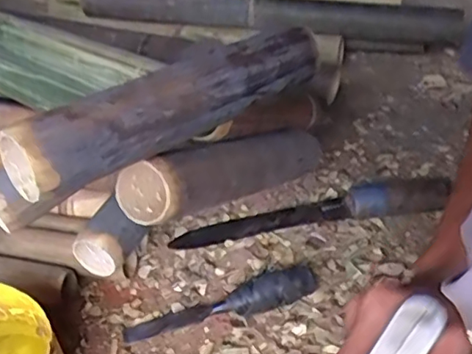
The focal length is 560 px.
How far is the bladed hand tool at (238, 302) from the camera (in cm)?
58.9
